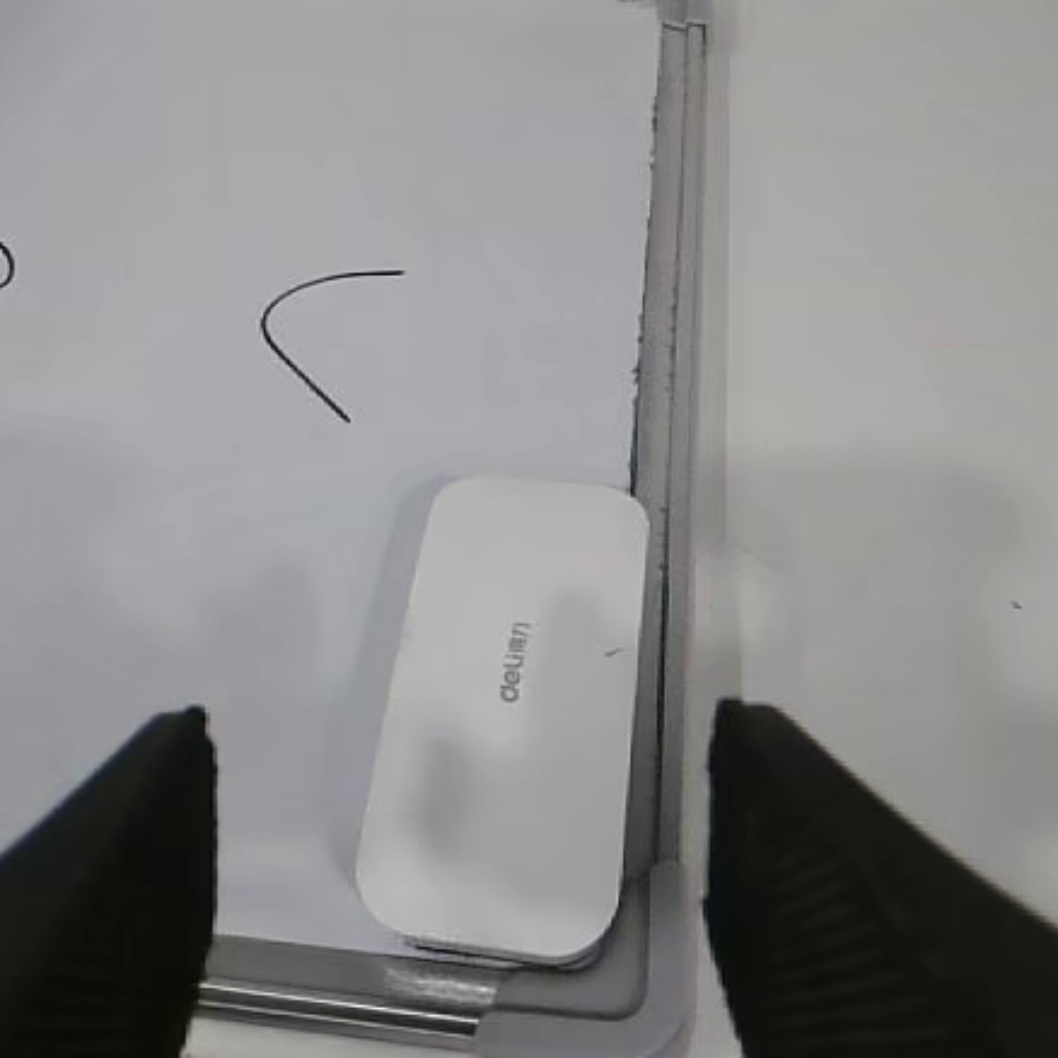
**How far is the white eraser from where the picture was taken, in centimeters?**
Roughly 28.6cm

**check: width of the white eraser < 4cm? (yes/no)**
No

